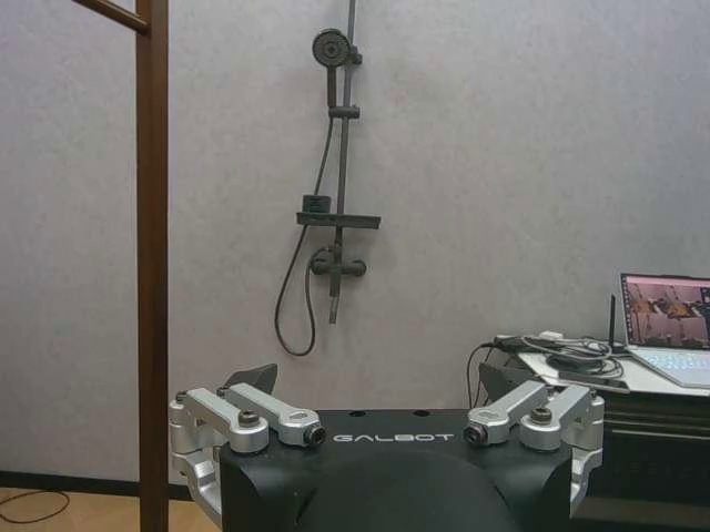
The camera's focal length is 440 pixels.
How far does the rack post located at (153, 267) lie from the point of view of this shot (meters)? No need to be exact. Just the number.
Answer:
0.77
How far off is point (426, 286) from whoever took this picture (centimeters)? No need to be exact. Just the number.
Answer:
157
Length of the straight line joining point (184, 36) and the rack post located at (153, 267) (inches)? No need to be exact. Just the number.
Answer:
45
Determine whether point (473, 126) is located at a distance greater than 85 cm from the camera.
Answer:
yes
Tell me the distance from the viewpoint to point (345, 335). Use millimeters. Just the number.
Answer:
1602
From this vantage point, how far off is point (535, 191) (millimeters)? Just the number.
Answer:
1521
